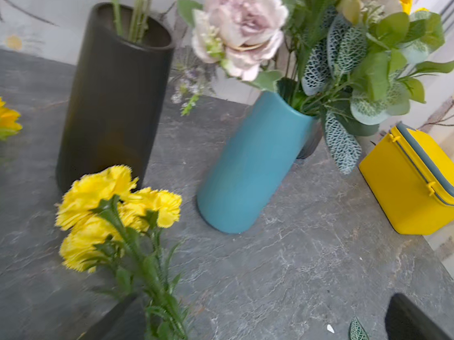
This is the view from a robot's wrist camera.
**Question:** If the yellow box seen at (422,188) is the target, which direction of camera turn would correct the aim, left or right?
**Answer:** right

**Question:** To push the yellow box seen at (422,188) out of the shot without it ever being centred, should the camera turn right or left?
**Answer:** left

